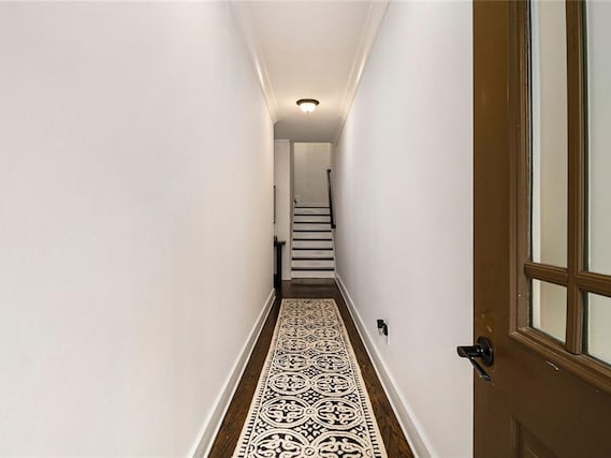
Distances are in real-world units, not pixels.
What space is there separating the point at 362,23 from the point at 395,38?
729 mm

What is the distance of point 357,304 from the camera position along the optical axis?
390cm

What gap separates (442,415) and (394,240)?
1051 mm

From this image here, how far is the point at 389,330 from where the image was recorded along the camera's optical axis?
92.0 inches

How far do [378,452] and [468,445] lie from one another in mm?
656

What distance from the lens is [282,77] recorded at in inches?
149

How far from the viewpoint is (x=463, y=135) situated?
3.96 feet

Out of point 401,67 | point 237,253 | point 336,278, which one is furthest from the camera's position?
point 336,278

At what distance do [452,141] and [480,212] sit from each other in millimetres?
532

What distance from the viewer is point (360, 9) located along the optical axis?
99.6 inches

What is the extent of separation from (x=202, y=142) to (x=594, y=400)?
5.33 ft

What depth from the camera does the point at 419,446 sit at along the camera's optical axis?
1.64 meters

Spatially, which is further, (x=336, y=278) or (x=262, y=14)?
(x=336, y=278)

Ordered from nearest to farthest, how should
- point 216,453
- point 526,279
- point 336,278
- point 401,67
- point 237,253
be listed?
point 526,279 → point 216,453 → point 401,67 → point 237,253 → point 336,278

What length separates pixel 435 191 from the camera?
4.87 feet

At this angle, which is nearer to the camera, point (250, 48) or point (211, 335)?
point (211, 335)

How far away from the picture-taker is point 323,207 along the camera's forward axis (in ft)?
31.8

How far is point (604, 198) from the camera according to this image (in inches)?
21.5

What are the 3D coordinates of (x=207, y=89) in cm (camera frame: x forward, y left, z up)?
(179, 49, 70)

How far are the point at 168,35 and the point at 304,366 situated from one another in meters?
2.28

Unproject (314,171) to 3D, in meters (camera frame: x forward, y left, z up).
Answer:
(10.99, -0.27, 1.79)

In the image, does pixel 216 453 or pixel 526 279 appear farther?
pixel 216 453

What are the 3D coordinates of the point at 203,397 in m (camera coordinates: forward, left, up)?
(1.69, 0.48, -0.80)
